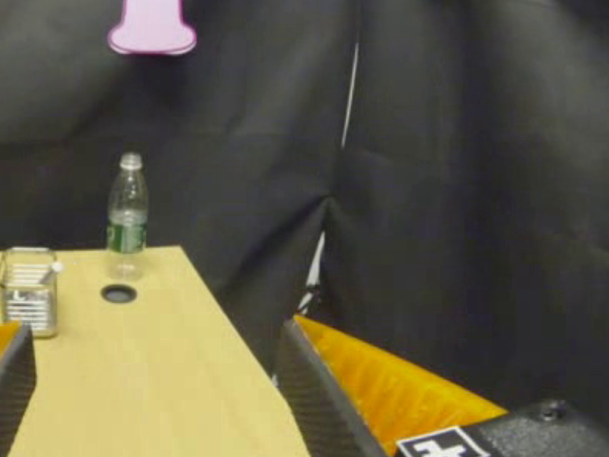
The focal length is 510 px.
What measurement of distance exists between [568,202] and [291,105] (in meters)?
0.608

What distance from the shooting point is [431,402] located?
11.1cm

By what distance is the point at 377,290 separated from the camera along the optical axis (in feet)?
3.499

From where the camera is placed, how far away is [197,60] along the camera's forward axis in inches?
34.75

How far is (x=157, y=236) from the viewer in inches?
38.97

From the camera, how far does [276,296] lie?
49.25 inches

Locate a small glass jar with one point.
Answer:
(29,293)

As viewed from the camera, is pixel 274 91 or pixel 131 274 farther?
pixel 274 91

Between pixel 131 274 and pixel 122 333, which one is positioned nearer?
pixel 122 333

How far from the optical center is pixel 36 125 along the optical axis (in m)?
0.761

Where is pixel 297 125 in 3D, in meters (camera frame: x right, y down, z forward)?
(-0.011, -0.248, 1.044)

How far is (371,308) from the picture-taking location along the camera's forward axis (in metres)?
1.083

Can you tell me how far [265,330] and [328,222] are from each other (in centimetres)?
37.0

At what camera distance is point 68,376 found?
52.1cm

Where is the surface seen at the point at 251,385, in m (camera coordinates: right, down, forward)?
(-0.053, 0.223, 0.589)

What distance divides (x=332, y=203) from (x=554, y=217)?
0.568 meters

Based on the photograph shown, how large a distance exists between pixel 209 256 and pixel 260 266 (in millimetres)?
150

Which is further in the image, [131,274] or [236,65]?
[236,65]
